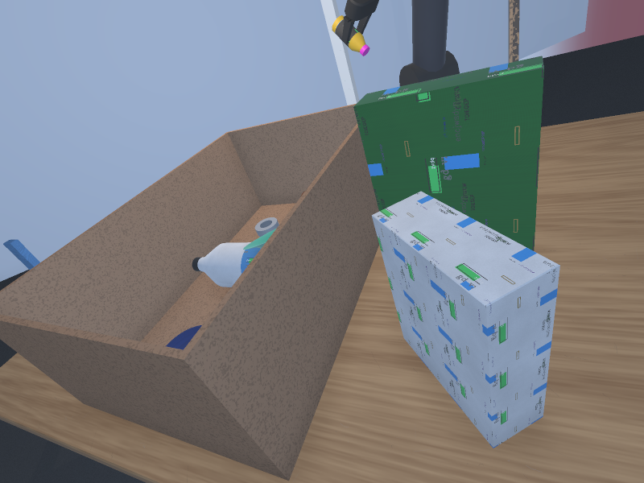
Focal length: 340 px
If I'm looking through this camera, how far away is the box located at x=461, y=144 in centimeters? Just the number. 41.2
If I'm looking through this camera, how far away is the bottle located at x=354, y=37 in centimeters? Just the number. 102.0
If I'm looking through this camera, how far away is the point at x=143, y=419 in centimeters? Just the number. 44.5
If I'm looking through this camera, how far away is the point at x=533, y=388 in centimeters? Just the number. 30.3
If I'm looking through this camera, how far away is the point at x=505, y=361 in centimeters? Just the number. 26.3
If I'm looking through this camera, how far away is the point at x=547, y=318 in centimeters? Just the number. 25.7
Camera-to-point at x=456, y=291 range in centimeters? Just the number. 25.1
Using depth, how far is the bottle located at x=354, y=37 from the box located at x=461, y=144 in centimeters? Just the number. 79.0
